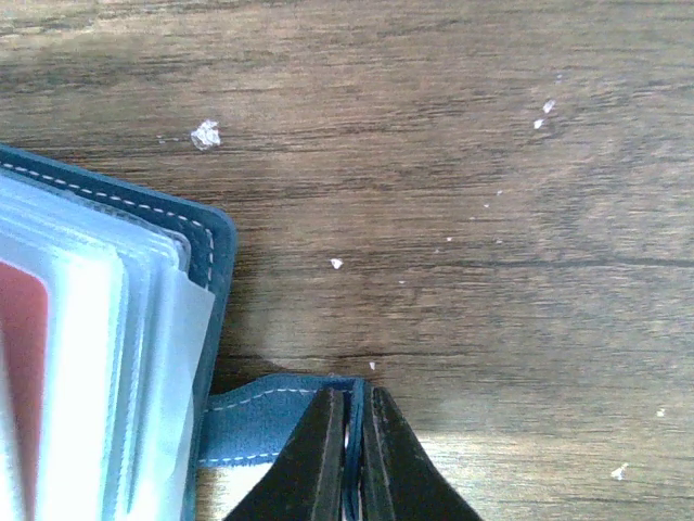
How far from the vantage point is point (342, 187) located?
0.270 feet

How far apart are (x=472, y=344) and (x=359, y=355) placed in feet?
0.080

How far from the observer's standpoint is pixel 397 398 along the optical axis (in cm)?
9.6

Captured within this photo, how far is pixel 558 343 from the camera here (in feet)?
0.295

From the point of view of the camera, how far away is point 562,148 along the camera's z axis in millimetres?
78

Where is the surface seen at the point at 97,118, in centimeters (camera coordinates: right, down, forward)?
(-4.8, -2.7, 8.1)

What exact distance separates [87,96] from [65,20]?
0.013 m

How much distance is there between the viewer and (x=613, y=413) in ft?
0.309

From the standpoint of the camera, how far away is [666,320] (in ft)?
0.286

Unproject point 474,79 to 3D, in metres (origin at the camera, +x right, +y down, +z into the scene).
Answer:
(0.023, -0.032, 0.075)

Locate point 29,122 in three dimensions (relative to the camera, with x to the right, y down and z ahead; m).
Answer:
(-0.061, -0.027, 0.081)

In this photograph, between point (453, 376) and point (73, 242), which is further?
point (453, 376)

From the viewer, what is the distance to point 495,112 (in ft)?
0.252

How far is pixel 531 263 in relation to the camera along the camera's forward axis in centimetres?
8.5

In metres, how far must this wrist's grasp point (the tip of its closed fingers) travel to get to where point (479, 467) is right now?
0.035

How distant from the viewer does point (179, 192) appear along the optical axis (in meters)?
0.084

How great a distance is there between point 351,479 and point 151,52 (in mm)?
85

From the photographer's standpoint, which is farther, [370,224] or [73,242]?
[370,224]

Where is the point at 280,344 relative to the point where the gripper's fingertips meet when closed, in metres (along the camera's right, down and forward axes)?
(-0.016, -0.016, -0.002)

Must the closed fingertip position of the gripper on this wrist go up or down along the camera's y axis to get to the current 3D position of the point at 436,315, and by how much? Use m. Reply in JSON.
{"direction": "up", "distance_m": 0.023}

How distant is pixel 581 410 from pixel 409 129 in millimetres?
73

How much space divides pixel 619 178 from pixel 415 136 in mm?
39

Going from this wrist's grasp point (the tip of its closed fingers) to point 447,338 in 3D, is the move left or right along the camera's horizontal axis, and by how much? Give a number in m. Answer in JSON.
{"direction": "right", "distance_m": 0.020}

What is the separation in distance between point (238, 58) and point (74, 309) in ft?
0.167
